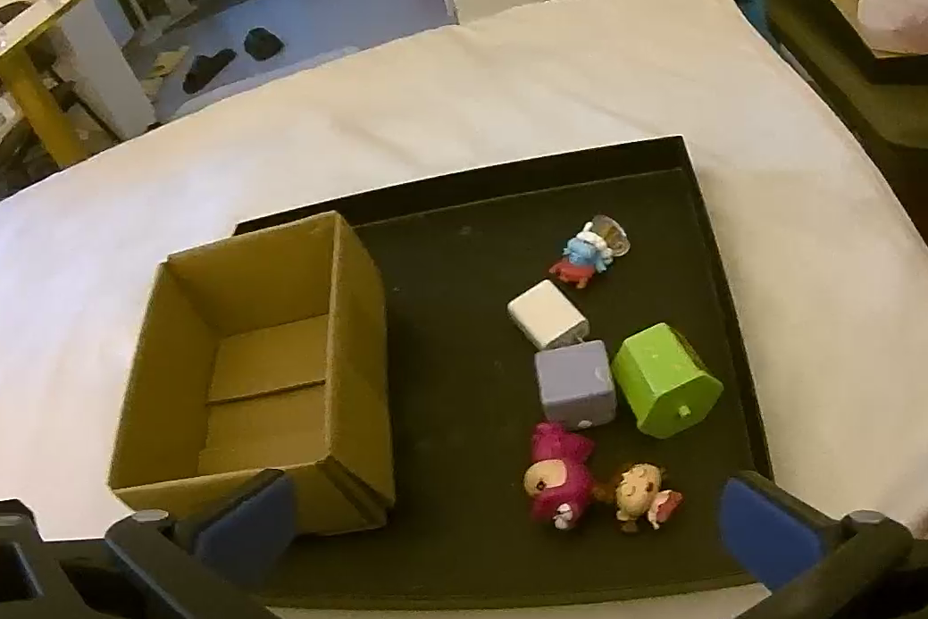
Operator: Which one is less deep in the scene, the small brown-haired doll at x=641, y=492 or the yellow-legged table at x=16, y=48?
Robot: The small brown-haired doll
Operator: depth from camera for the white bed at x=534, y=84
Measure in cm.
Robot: 69.8 cm
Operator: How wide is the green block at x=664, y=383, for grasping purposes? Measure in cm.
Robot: 5.1 cm
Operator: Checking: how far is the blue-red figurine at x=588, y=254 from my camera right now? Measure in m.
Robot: 0.478 m
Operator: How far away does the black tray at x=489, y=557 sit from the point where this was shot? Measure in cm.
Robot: 36.9 cm
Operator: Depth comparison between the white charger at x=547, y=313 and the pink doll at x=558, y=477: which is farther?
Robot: The white charger
